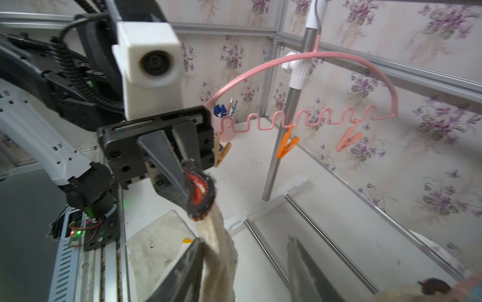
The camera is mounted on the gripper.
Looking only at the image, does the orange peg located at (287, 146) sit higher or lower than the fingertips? In the image, the orange peg located at (287, 146) appears higher than the fingertips.
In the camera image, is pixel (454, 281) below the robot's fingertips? Yes.
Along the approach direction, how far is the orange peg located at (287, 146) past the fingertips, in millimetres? 268mm.
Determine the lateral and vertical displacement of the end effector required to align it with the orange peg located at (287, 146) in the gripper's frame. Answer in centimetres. You'd move 9.4cm right and 6.9cm down.
